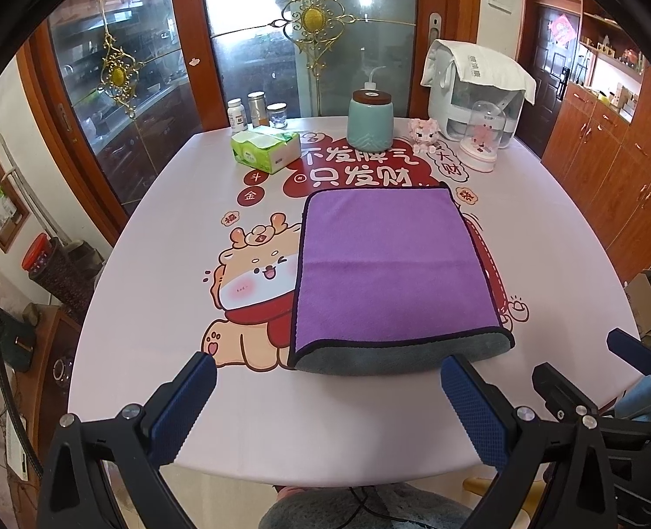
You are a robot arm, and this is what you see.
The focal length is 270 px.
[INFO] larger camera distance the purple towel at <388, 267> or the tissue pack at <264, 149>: The tissue pack
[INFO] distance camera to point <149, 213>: 51.2 centimeters
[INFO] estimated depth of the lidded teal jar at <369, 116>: 52.1 centimeters
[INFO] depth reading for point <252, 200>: 50.1 centimeters
